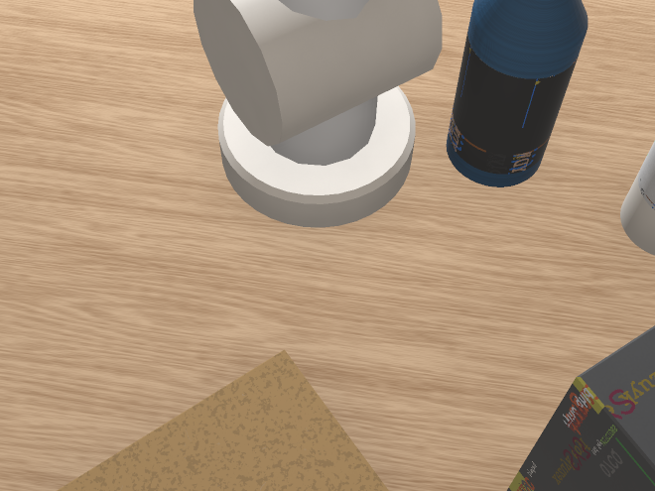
I'm checking: the surface at (577,249) further than 50 in from the camera? Reply YES or NO.
NO.

How far do you reckon the surface at (312,160) is from the surface at (494,121)? Reply in plain English.
Around 4.7 in, point to point.

dist the surface at (375,50) to the surface at (253,52)? Reply in plain English.
Close to 2.7 in.

